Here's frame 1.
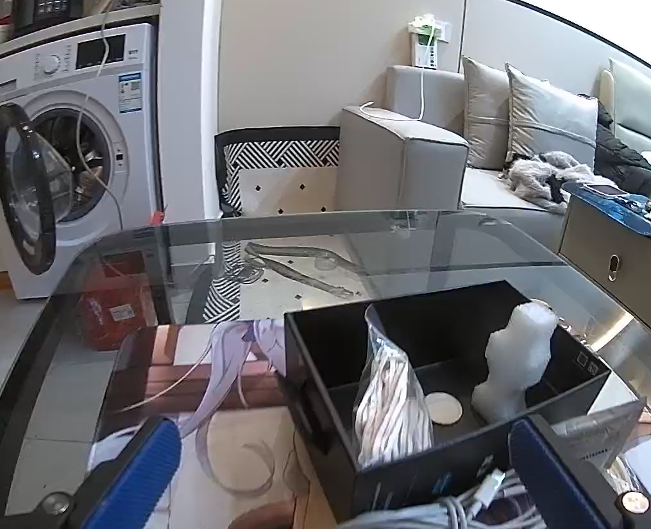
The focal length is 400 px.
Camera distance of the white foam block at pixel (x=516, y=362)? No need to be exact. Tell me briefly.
The depth is 22 cm.
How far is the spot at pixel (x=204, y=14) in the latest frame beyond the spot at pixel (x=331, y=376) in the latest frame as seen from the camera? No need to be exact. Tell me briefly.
Close to 63 cm.
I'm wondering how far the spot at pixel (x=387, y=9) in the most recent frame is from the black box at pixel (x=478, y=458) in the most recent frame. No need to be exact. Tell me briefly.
I get 174 cm.
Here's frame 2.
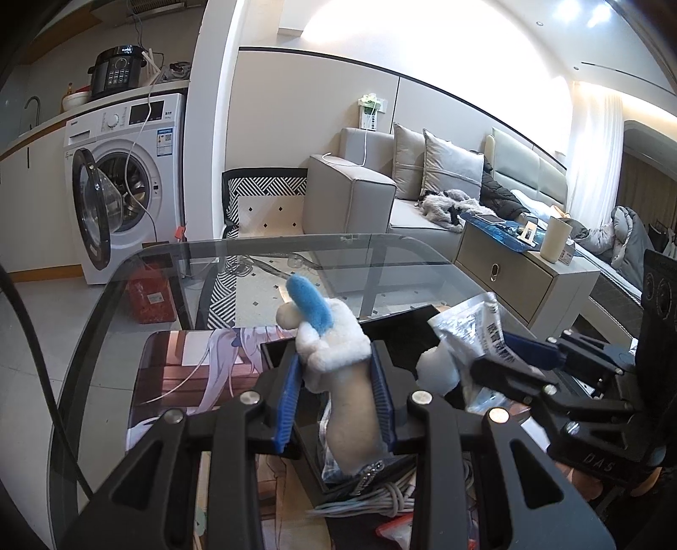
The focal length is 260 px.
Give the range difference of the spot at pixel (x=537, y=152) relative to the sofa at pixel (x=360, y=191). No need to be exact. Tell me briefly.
103 cm more distance.
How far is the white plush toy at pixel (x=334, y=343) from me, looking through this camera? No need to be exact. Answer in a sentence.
The camera is 11 cm from the white plush toy at pixel (x=334, y=343).
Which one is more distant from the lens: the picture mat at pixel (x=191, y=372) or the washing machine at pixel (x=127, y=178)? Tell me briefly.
The washing machine is further away.
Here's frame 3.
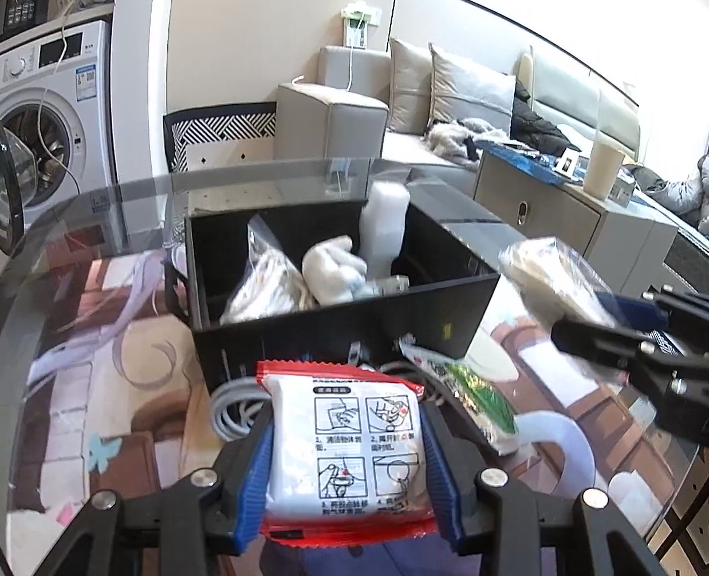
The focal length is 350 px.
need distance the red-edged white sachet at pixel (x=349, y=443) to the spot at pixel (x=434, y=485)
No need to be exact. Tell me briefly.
Looks like 3 cm.
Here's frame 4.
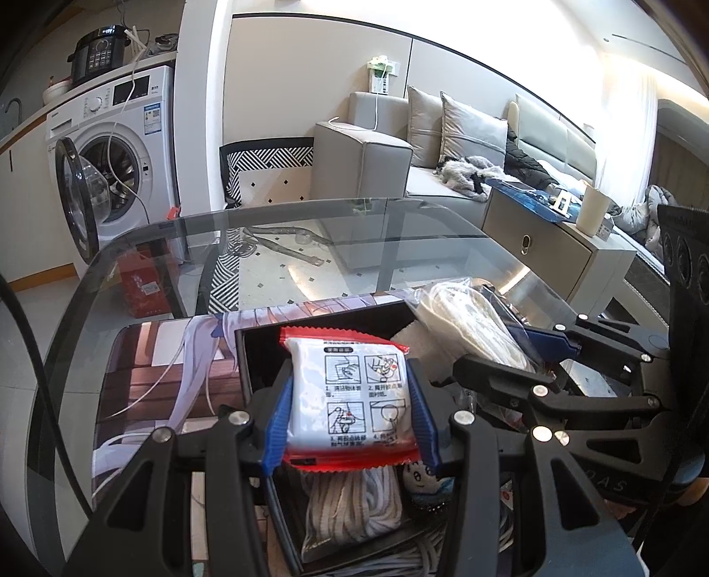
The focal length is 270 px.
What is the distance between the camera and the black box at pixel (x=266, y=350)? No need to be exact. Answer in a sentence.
The camera is 14 cm from the black box at pixel (x=266, y=350).
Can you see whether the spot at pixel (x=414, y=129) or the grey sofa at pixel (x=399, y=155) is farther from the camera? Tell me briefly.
It would be the spot at pixel (x=414, y=129).
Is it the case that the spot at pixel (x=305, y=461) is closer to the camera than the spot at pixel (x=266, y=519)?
Yes.
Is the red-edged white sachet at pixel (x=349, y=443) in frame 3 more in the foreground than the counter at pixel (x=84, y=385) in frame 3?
Yes.
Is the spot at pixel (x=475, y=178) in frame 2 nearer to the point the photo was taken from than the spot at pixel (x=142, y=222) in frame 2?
No.
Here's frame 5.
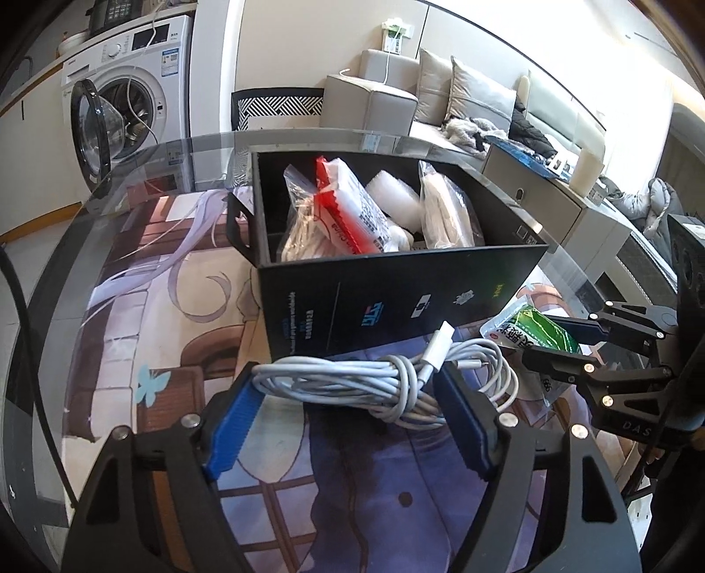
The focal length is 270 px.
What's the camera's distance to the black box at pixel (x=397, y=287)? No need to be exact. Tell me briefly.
12 cm, roughly.
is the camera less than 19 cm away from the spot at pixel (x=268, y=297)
Yes.
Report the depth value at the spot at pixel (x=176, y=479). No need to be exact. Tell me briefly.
It's roughly 5 cm from the lens.
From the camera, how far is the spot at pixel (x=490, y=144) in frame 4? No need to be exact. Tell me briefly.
116 cm.
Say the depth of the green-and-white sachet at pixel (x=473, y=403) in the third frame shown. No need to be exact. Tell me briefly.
Somewhere near 17 cm.
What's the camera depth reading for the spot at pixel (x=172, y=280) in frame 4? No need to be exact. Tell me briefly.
Roughly 28 cm.
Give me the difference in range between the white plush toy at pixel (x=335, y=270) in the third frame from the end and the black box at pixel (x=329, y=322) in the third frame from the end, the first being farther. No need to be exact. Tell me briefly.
Just about 6 cm.
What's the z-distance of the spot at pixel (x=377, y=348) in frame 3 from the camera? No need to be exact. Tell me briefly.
19 cm or so.
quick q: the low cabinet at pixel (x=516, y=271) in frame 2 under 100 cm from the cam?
Yes.
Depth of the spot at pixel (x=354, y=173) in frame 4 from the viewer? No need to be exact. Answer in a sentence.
The camera is 87 cm from the spot at pixel (x=354, y=173) in frame 4.
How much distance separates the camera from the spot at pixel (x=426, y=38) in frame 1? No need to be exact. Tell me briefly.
Looks like 145 cm.
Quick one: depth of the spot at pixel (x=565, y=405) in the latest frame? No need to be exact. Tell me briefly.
I'd estimate 15 cm.
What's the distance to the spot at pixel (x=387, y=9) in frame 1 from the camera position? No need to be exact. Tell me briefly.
It's roughly 142 cm from the lens.
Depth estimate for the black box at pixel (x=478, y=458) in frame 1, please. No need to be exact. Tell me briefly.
Around 16 cm.
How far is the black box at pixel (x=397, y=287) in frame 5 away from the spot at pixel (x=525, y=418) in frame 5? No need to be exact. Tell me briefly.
My estimate is 13 cm.
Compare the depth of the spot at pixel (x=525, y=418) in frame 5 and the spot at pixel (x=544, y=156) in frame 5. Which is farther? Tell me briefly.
That would be the spot at pixel (x=544, y=156) in frame 5.
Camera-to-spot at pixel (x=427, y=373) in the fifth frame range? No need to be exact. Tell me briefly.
I'd estimate 11 cm.
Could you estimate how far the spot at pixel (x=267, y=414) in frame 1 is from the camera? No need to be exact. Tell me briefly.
About 26 cm.
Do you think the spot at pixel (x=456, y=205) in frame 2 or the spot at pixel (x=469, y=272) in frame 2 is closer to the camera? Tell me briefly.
The spot at pixel (x=469, y=272) in frame 2.
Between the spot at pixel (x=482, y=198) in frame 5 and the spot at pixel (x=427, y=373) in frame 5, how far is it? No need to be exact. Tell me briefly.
I'd say 16 cm.
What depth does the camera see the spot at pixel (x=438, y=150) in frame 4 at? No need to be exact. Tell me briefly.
About 126 cm.
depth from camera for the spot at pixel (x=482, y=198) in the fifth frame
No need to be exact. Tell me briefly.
19 cm.
